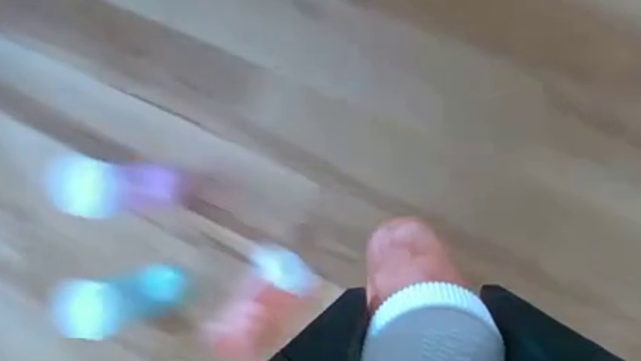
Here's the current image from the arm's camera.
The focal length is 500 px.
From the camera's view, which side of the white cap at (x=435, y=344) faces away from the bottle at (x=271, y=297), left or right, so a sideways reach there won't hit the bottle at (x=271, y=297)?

Right

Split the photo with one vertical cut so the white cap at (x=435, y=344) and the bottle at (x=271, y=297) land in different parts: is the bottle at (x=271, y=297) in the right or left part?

Left

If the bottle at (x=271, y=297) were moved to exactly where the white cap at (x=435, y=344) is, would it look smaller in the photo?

No

